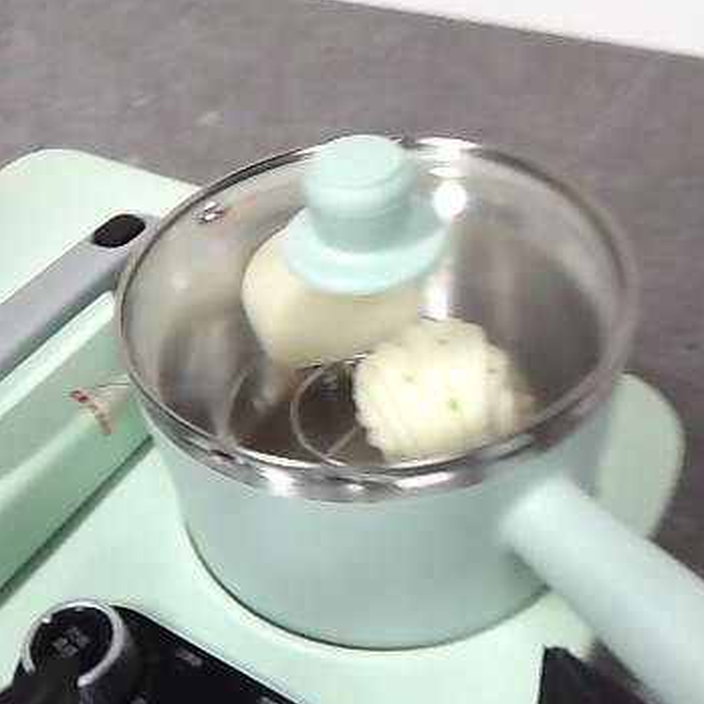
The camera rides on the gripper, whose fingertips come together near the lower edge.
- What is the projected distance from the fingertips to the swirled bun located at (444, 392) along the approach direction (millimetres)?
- About 168 mm.
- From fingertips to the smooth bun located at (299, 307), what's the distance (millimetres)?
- About 217 mm.
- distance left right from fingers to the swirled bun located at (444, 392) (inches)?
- Right 1.7 in.
